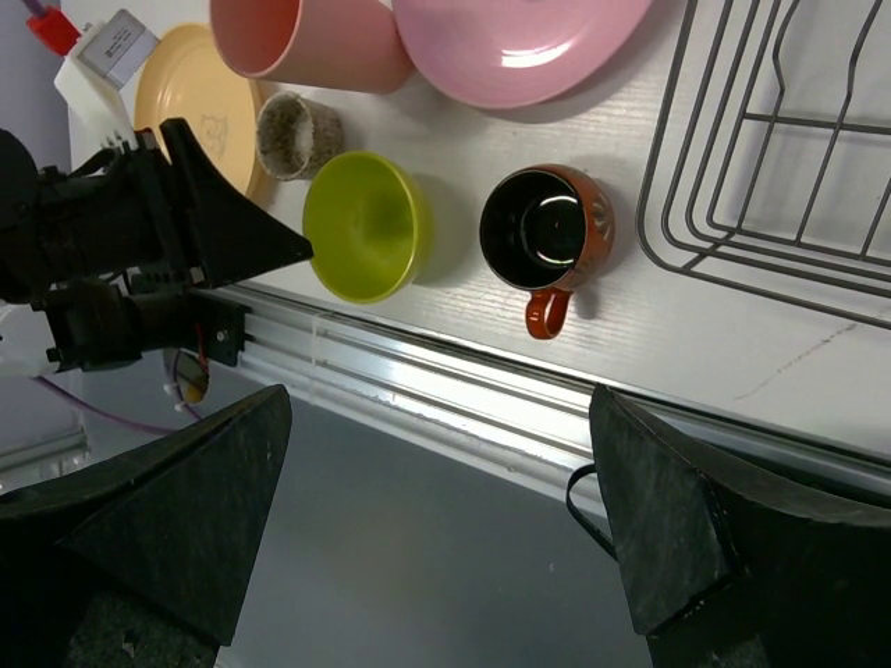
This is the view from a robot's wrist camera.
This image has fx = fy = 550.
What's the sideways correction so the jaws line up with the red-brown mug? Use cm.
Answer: right by 6.5
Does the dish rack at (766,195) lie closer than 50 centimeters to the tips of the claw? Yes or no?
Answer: Yes
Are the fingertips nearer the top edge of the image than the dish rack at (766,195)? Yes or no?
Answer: No
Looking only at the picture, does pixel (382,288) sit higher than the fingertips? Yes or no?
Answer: Yes
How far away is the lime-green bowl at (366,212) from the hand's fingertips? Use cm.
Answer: 32.8
